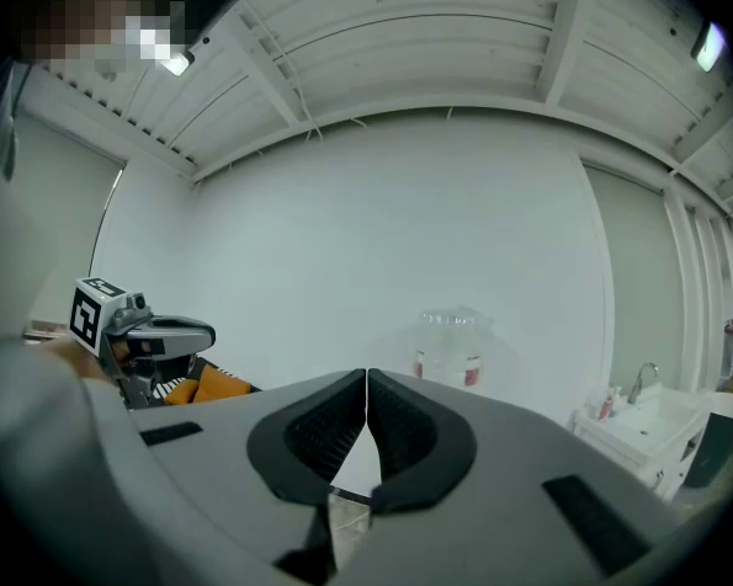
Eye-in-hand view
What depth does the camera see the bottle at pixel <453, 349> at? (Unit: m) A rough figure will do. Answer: 0.55 m.
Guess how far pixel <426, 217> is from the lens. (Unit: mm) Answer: 895 mm.
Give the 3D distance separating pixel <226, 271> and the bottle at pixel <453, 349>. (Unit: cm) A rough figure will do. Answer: 168 cm.
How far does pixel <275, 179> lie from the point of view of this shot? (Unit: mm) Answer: 1283 mm.
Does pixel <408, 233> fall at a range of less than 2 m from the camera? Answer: Yes.
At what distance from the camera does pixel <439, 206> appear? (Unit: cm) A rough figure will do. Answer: 88 cm.
